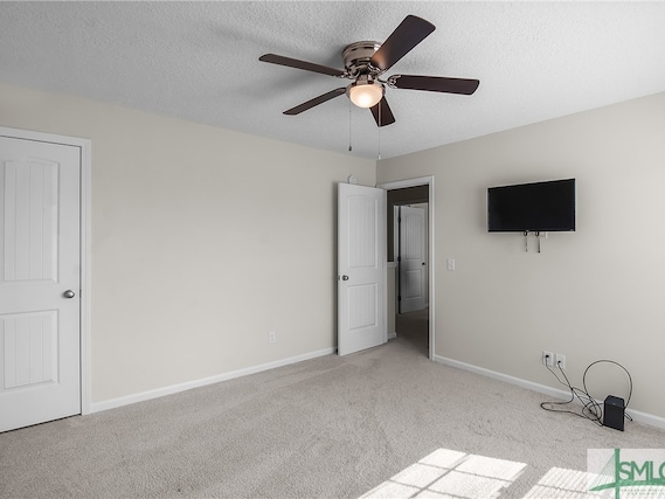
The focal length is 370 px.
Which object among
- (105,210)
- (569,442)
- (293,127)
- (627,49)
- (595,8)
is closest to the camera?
(595,8)

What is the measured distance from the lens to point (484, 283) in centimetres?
364

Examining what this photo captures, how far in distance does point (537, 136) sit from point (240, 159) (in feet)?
8.98

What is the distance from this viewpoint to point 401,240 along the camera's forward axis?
6.84 m

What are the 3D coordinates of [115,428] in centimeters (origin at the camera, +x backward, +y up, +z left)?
(-259, -126, 153)

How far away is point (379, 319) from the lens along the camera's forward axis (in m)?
4.68

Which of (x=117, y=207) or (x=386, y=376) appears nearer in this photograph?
(x=117, y=207)

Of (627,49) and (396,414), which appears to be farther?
(396,414)

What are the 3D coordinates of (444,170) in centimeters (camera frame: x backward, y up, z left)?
(-396, 86, -121)

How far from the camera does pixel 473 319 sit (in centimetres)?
374

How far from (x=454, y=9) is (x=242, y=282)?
280 cm

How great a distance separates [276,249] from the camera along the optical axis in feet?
12.7

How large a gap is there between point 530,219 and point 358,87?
2.06 metres

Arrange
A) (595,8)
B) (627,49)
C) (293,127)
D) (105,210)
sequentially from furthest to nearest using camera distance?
(293,127)
(105,210)
(627,49)
(595,8)

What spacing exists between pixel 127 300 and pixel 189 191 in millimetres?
1060

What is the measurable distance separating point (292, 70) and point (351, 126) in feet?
3.86

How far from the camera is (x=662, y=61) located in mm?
2169

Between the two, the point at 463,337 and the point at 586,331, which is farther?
the point at 463,337

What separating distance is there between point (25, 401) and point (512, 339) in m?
3.96

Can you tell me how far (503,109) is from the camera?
2934 millimetres

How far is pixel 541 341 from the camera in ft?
10.7

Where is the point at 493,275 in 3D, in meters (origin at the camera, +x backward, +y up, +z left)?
(-3.57, -0.25, -1.57)

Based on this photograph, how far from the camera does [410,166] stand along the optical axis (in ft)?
14.2
